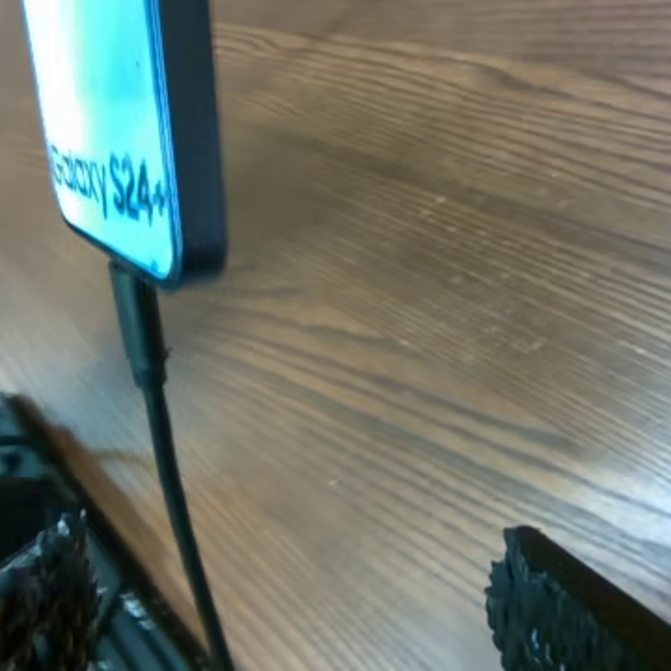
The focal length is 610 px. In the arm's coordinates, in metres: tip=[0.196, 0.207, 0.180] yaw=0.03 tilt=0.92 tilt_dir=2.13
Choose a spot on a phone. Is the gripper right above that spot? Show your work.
Phone: pixel (120, 49)
Going straight down, the gripper lands at: (570, 545)
Error right in the image ≈ 0.000 m
Error up in the image ≈ 0.064 m
Image right, in the arm's axes = (cos(yaw), sin(yaw)) = (cos(0.03), sin(0.03)) = (1.000, 0.030)
Image up, in the arm's axes = (-sin(yaw), cos(yaw)) = (-0.030, 1.000)
Move = error right × image right + error up × image up = 0.000 × (1.000, 0.030) + 0.064 × (-0.030, 1.000) = (-0.002, 0.064) m
Goal = tip + move = (0.196, 0.207) + (-0.002, 0.064) = (0.194, 0.271) m
Length of the move = √((-0.002)² + 0.064²) = 0.064 m
Lined up (within 0.02 m)? 0.064 ≥ 0.02, so no
